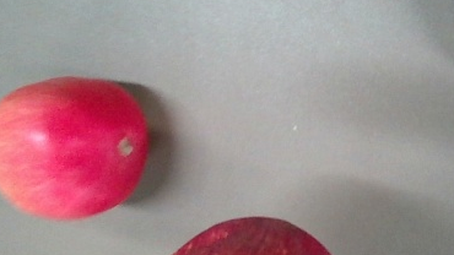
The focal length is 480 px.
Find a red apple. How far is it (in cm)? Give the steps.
Pixel: (65, 139)
Edges: (65, 77), (65, 218)
Size in the image = 218 − 77 = 141 px
Real size ≈ 6.9 cm
Distance = focal length × real size ÷ size in the image = 480 × 6.9 ÷ 141 = 23.5 cm
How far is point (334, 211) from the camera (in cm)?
26.5
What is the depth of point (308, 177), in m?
0.263
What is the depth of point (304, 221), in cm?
27.0
